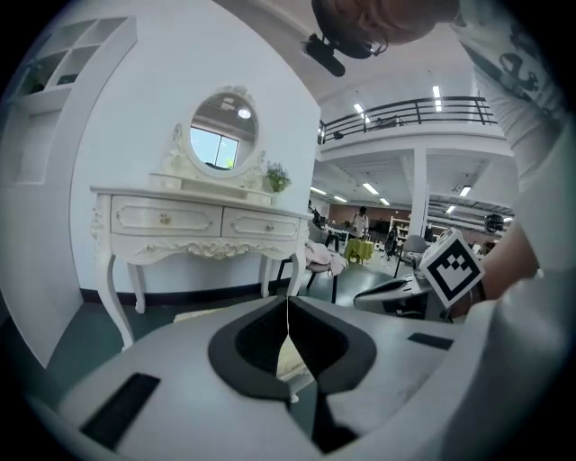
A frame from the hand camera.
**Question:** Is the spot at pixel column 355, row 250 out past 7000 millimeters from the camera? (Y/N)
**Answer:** N

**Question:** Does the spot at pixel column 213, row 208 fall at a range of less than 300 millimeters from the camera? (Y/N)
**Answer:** N

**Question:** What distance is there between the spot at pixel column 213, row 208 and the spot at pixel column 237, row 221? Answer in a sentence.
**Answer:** A string stretched from the spot at pixel column 213, row 208 to the spot at pixel column 237, row 221 would measure 106 millimeters.

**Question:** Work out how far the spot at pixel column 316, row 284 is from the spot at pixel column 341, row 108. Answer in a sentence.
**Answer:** The spot at pixel column 316, row 284 and the spot at pixel column 341, row 108 are 5458 millimeters apart.

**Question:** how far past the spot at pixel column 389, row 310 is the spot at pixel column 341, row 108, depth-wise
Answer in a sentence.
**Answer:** From the viewpoint, the spot at pixel column 341, row 108 is farther than the spot at pixel column 389, row 310 by approximately 3406 millimeters.

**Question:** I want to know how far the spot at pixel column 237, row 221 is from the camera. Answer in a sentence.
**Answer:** Looking through the camera, the spot at pixel column 237, row 221 is about 533 millimeters away.

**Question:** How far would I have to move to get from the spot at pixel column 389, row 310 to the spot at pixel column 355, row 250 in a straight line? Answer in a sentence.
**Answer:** The estimated distance from the spot at pixel column 355, row 250 to the spot at pixel column 389, row 310 is 3442 millimeters.

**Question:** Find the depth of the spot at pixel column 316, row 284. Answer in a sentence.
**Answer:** Along the camera's viewing axis, the spot at pixel column 316, row 284 is 1606 millimeters out.

